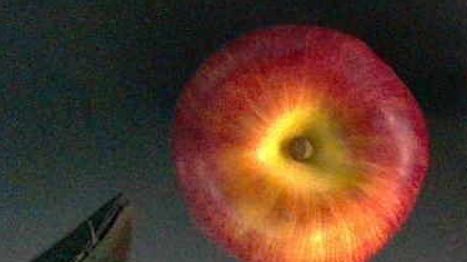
Prompt: Check whether the apple at <300, 139> measures more than 0.031 m from side to side.
Response: yes

Prompt: How far does the camera sit from the apple at <300, 139>? Use meters. Use a full sentence.
Response: Seen from the camera, the apple at <300, 139> lies at a depth of 0.139 m.

